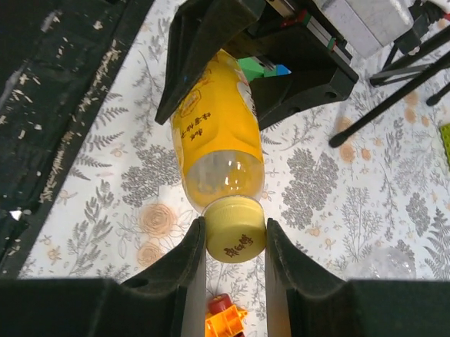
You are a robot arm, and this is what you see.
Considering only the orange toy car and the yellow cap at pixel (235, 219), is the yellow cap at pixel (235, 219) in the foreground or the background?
the foreground
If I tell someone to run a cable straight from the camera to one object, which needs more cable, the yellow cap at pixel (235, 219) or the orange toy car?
the orange toy car
